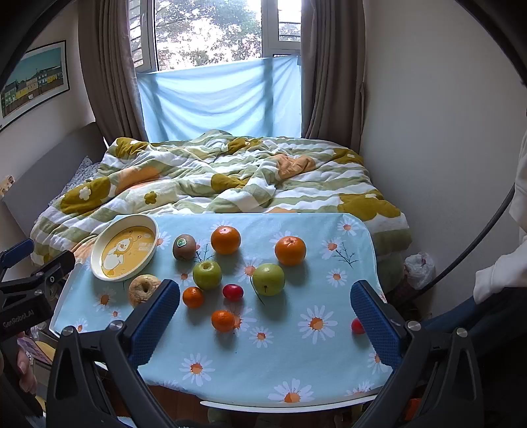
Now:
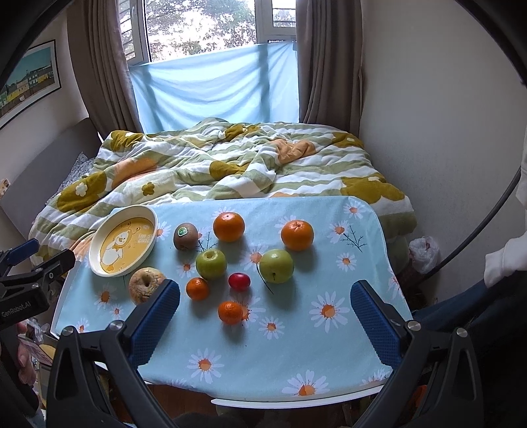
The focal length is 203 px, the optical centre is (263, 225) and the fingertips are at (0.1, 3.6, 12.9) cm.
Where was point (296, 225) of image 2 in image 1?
[289, 241]
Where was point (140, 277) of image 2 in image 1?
[140, 283]
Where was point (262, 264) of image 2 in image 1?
[255, 277]
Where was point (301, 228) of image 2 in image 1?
[294, 244]
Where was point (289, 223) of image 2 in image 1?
[283, 238]
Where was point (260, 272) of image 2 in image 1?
[253, 284]
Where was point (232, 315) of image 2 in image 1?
[225, 324]
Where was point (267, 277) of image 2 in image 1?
[259, 289]
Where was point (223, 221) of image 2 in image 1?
[220, 234]
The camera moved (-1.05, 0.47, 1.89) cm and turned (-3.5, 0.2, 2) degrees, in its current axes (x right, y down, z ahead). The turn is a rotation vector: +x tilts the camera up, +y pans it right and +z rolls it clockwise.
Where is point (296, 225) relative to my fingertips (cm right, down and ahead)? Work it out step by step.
In image 1: (289, 241)
Lens distortion: small
With the camera's turn undone = (289, 241) rotated by (3.5, -0.2, -2) degrees = (289, 228)
Shift in x = 289 - 296 = -7 px, too small to triangulate
Depth ≈ 34.5 cm
Right of the camera = (x - centre x) * depth / focal length = (296 - 263) * 34.5 / 203 = 5.6 cm
Down from the camera = (y - centre y) * depth / focal length = (225 - 225) * 34.5 / 203 = 0.0 cm
From the fingertips = (right, down, depth) - fingertips = (5.6, 0.0, 34.5) - (0.1, 3.6, 12.9) = (5.5, -3.6, 21.6) cm
Would closing now pinch that exact spot? no
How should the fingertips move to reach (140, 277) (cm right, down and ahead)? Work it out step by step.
In image 1: (140, 283)
Lens distortion: too large to triangulate
Depth ≈ 26.8 cm
Right of the camera ≈ -19.3 cm
Down from the camera ≈ 8.2 cm
From the fingertips = (right, down, depth) - fingertips = (-19.3, 8.2, 26.8) - (0.1, 3.6, 12.9) = (-19.4, 4.6, 13.9) cm
Would closing now pinch that exact spot? no
